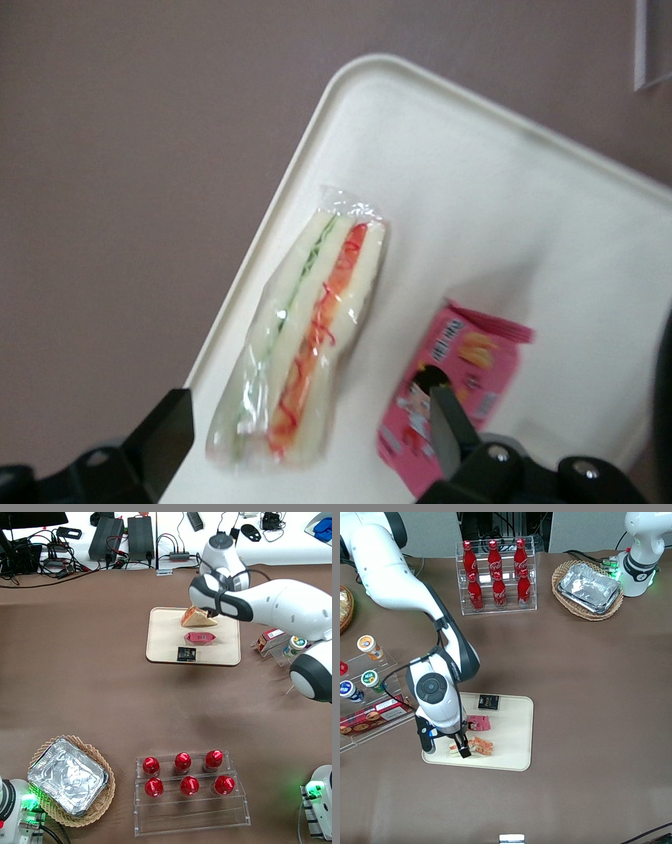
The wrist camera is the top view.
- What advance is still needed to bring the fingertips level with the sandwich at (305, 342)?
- 0.04 m
